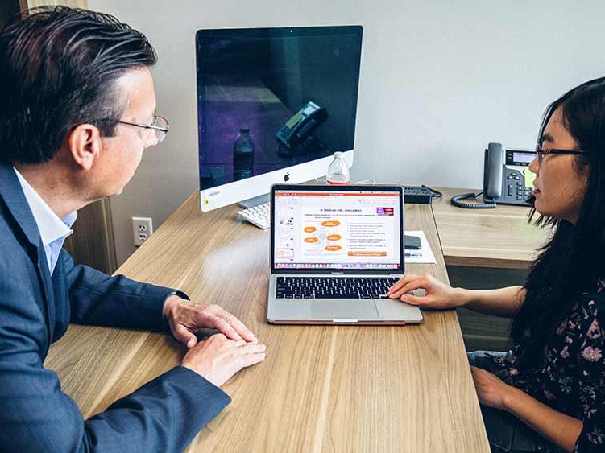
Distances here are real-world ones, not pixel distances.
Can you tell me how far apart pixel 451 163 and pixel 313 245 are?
100cm

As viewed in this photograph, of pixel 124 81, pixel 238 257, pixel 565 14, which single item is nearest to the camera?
pixel 124 81

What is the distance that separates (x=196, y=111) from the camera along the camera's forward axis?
7.57 feet

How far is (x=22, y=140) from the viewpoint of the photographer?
956mm

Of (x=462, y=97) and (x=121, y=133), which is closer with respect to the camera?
(x=121, y=133)

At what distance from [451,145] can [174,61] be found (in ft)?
3.46

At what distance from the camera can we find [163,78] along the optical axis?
7.40ft

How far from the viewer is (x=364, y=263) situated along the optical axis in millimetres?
1444

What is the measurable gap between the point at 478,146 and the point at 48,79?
5.40 ft

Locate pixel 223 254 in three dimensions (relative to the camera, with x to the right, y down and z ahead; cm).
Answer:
(-21, 7, 162)

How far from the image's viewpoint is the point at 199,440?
959 mm

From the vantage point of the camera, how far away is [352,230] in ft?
4.74

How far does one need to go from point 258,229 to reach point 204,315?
0.59 m

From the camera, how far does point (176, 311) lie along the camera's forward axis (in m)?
1.25

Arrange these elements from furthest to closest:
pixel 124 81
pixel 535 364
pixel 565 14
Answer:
pixel 565 14, pixel 535 364, pixel 124 81

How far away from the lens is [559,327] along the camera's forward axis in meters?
1.17

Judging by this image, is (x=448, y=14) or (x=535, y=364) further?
(x=448, y=14)

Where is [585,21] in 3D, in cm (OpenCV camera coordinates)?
(93, -68, 201)

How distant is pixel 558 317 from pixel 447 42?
122cm

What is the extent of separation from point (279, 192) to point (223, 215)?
0.49m

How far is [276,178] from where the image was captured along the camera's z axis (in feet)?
6.14

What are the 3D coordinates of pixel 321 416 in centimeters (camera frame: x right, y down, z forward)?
(3, 31, 101)
